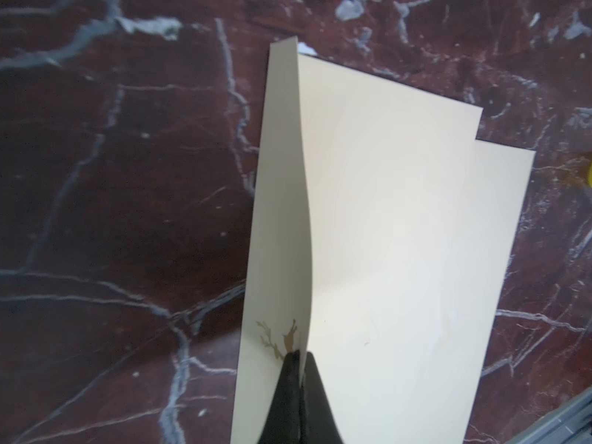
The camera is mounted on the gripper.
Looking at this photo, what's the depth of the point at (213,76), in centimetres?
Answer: 9.3 cm
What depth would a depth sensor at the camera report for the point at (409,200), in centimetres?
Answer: 13.3 cm
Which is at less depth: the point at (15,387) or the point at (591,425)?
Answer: The point at (15,387)
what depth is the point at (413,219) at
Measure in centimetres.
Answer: 13.6 cm
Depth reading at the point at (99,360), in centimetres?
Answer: 10.0 cm
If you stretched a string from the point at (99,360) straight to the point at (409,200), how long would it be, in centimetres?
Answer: 15.6 cm
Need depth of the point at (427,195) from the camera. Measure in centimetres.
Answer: 13.6 cm
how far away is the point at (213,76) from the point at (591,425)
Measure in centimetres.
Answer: 48.1 cm
